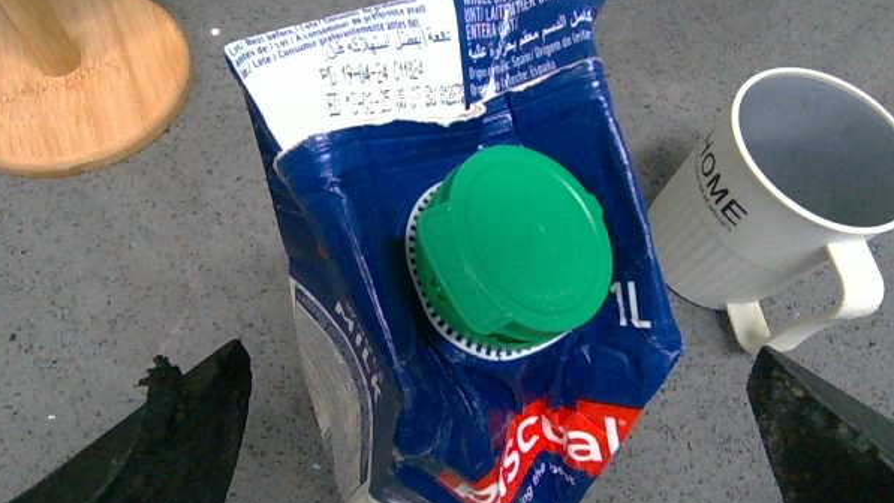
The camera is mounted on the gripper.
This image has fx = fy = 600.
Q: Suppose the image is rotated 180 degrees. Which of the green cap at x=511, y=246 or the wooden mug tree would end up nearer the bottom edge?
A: The wooden mug tree.
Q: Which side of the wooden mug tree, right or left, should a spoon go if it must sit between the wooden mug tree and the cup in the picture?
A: Right.
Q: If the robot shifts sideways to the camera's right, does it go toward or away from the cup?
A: Toward.
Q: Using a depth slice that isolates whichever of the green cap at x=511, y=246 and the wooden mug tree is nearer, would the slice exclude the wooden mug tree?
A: Yes.
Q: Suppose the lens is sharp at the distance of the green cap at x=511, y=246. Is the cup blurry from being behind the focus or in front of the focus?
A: Behind the focus.
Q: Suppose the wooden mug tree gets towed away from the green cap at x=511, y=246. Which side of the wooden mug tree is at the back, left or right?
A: Right.
